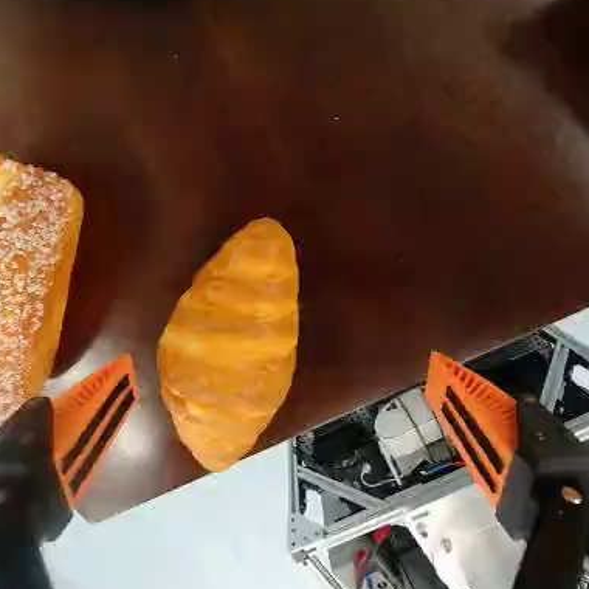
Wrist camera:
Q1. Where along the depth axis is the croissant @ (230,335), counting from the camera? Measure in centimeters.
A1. 16.1 centimeters

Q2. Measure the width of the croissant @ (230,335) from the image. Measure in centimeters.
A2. 6.4 centimeters

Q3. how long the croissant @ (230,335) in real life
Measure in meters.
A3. 0.101 meters

